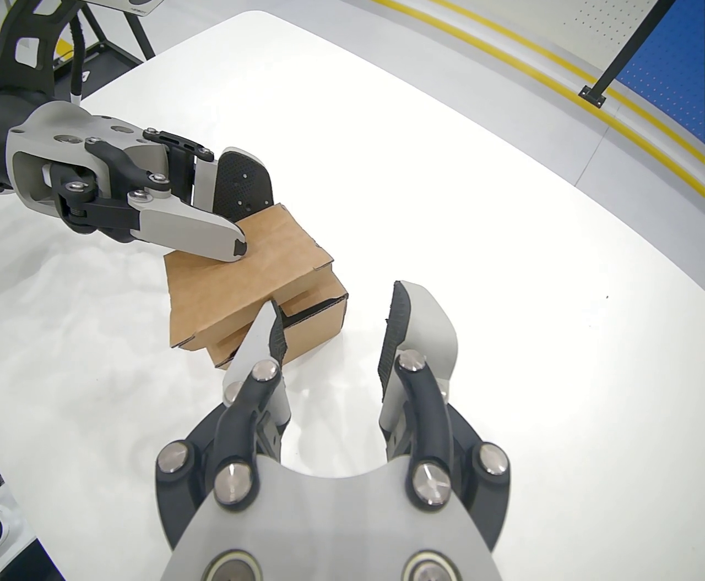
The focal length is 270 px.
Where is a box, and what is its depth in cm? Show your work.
Pixel: (216, 299)
Opposite edges: (171, 309), (314, 241)
Apparent size = √((314 - 171)² + (309 - 241)²) = 158 px
Actual size ≈ 8.4 cm
Depth = focal length · actual size / apparent size = 270 · 8.4 / 158 = 14.4 cm
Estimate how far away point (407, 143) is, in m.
0.31
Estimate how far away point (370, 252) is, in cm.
26.0
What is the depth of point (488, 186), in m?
0.29
